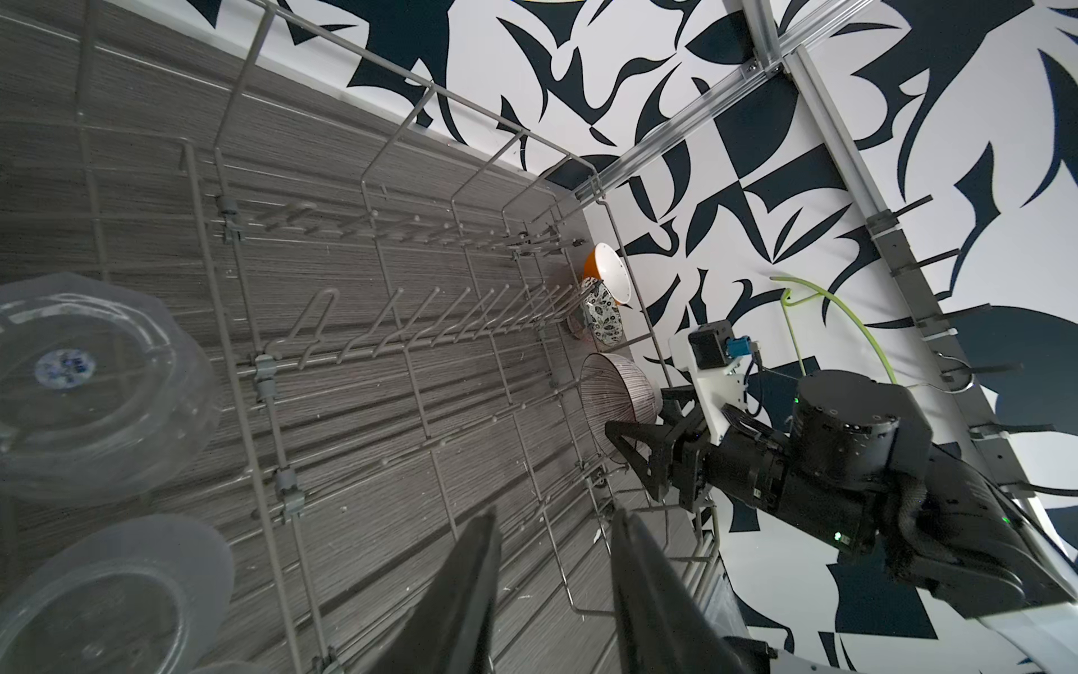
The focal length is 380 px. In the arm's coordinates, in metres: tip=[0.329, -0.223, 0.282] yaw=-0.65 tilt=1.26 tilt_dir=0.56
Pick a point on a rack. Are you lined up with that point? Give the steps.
Rack: at (305, 296)
Where the gripper would land, going straight down: (245, 587)
Error right in the image ≈ -0.037 m (measured parallel to the ground, though from here the point appears right of the landing spot)
Error up in the image ≈ 0.196 m
Image right, in the arm's axes = (cos(yaw), sin(yaw)) = (cos(-0.65), sin(-0.65)) = (0.796, -0.605)
Image up, in the arm's axes = (-sin(yaw), cos(yaw)) = (0.605, 0.796)
Move = error right × image right + error up × image up = -0.037 × (0.796, -0.605) + 0.196 × (0.605, 0.796) = (0.089, 0.178) m
New position = tip + move = (0.329, -0.223) + (0.089, 0.178) = (0.418, -0.045) m
Length of the move = √(0.089² + 0.178²) = 0.199 m
Lined up (within 0.02 m)? 0.199 ≥ 0.02, so no
